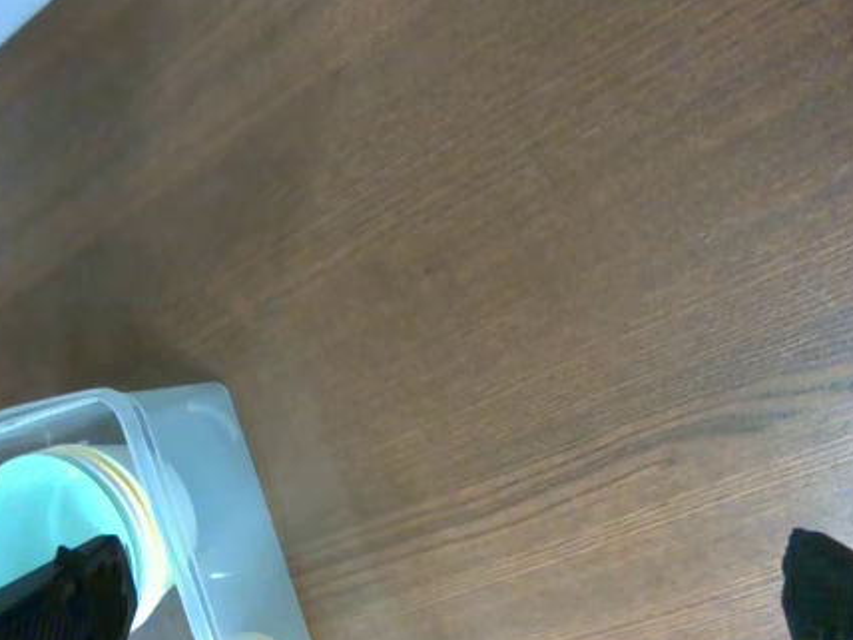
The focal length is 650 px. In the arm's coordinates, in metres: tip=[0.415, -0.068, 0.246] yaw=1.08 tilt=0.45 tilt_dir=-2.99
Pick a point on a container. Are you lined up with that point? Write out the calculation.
Container: at (230, 599)
Where the gripper would land: (582, 368)
Offset right in the image ≈ -0.173 m
Offset up in the image ≈ -0.121 m
Image right, in the arm's axes = (cos(yaw), sin(yaw)) = (cos(1.08), sin(1.08)) = (0.471, 0.882)
Image up, in the arm's axes = (-sin(yaw), cos(yaw)) = (-0.882, 0.471)
Move = offset right * image right + offset up * image up = -0.173 * (0.471, 0.882) + (-0.121) * (-0.882, 0.471) = (0.025, -0.210) m
New position = tip + move = (0.415, -0.068) + (0.025, -0.210) = (0.440, -0.278) m
Length of the move = sqrt(0.025^2 + (-0.210)^2) = 0.211 m
Lined up (within 0.02 m)? 0.211 >= 0.02, so no
